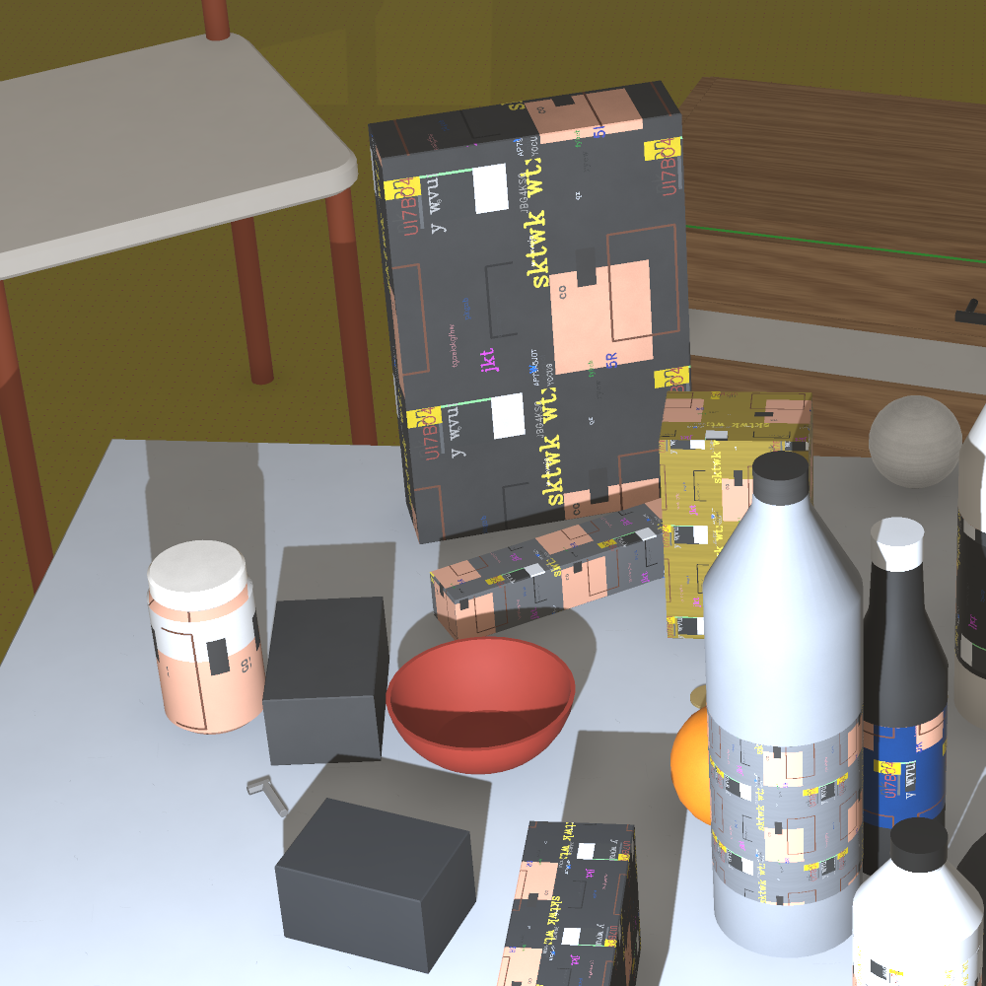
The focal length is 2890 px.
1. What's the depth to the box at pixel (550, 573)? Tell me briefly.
Roughly 1.97 m from the viewpoint.
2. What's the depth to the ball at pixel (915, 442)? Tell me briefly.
Roughly 2.04 m from the viewpoint.
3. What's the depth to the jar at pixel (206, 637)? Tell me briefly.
Roughly 1.85 m from the viewpoint.
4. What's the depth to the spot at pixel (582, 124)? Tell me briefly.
Roughly 1.93 m from the viewpoint.
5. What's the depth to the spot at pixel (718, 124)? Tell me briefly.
Roughly 2.99 m from the viewpoint.
